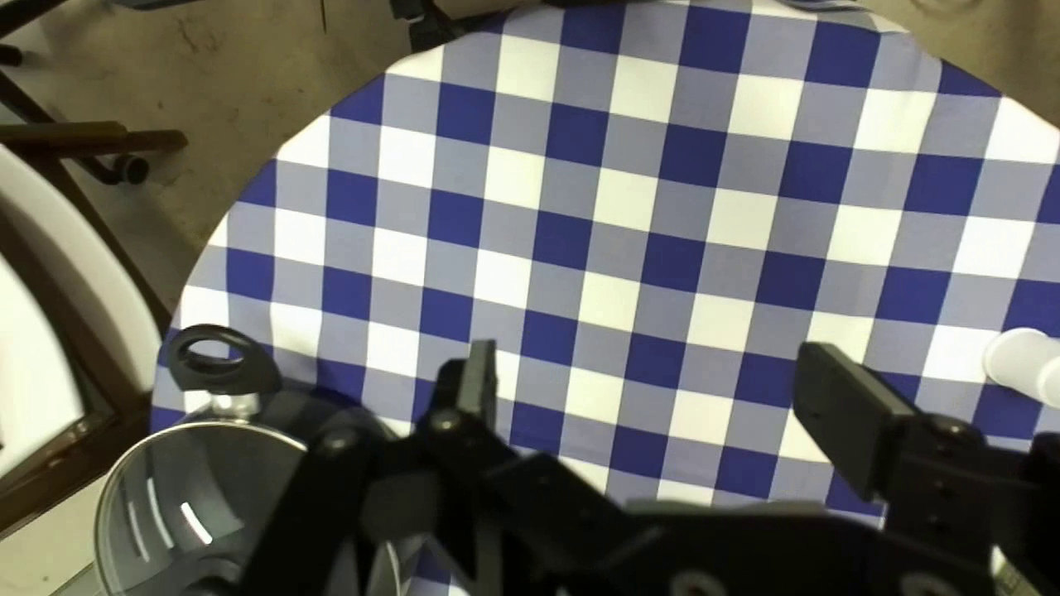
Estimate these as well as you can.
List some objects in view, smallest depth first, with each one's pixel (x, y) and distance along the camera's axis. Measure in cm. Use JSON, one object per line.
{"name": "white plastic cup", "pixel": [1026, 361], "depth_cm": 41.3}
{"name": "black pot with glass lid", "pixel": [183, 511], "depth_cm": 47.1}

